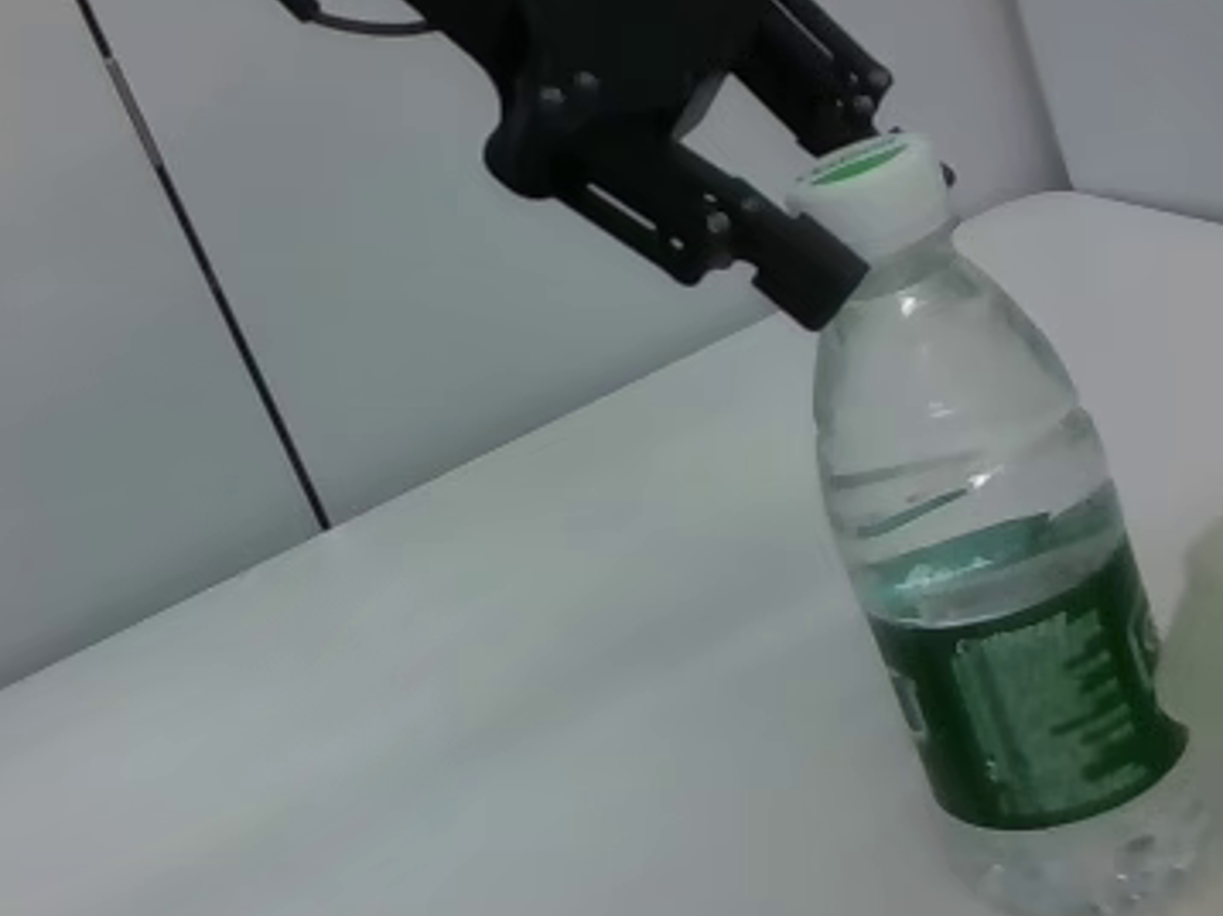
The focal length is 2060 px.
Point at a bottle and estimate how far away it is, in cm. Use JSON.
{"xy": [971, 500], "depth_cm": 42.6}
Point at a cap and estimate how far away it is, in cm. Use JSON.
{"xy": [879, 193], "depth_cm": 40.9}
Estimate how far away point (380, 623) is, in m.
0.754
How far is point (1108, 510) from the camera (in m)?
0.435
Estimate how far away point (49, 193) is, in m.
0.808
